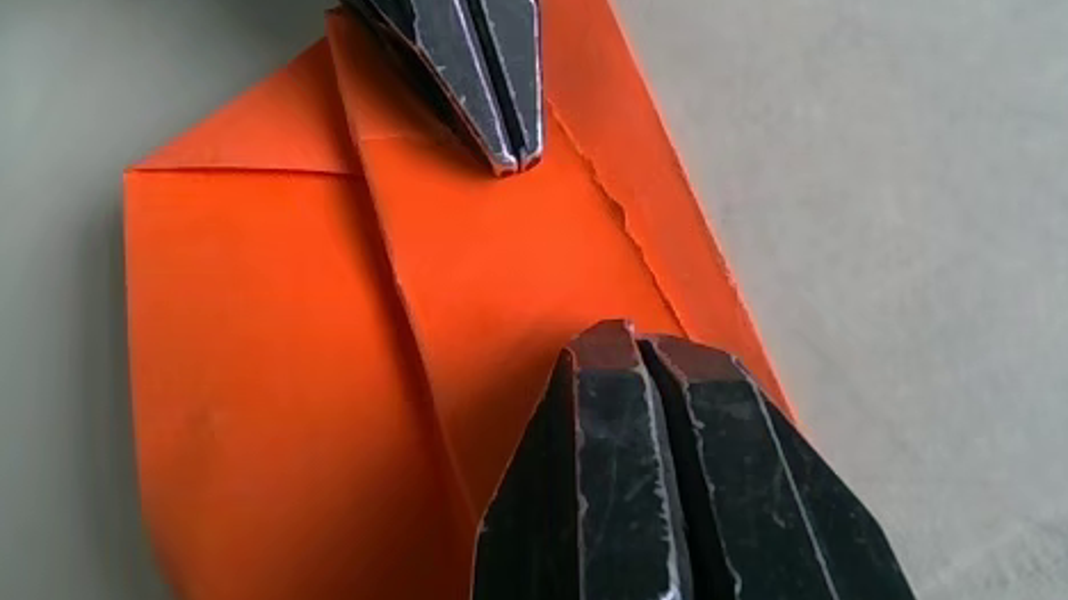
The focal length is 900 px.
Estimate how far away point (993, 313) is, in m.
0.10
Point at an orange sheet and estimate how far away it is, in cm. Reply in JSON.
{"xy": [354, 306], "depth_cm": 11.3}
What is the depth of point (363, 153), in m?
0.12
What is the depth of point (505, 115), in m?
0.11
